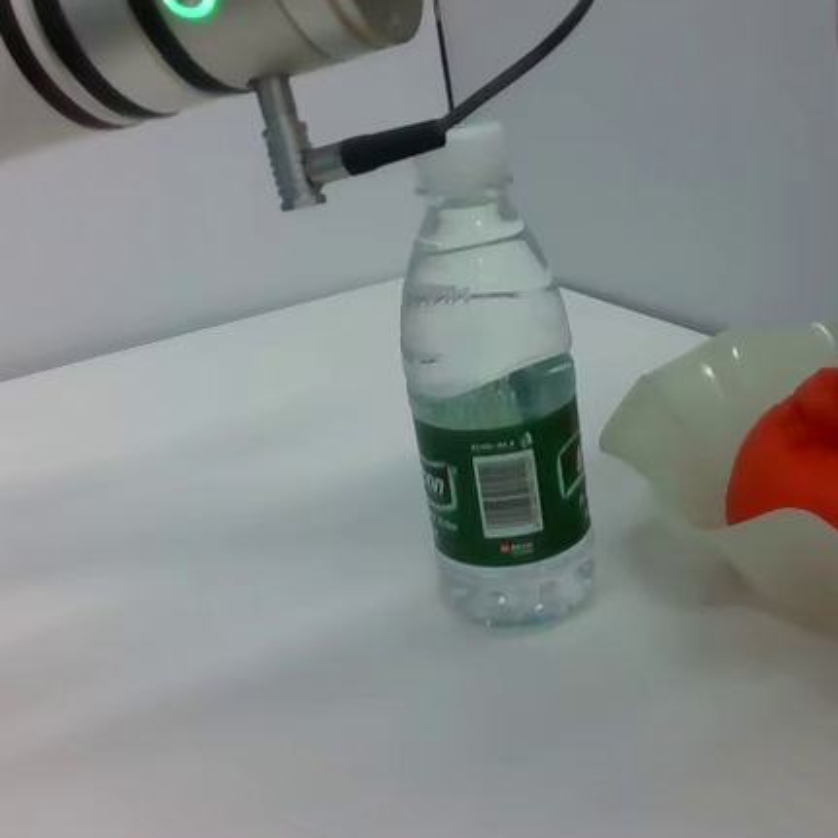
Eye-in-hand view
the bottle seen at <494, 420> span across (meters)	0.058
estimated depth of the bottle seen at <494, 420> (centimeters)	39.7
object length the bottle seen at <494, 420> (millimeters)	178
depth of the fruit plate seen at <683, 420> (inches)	19.2
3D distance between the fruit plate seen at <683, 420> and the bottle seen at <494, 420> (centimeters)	11.9
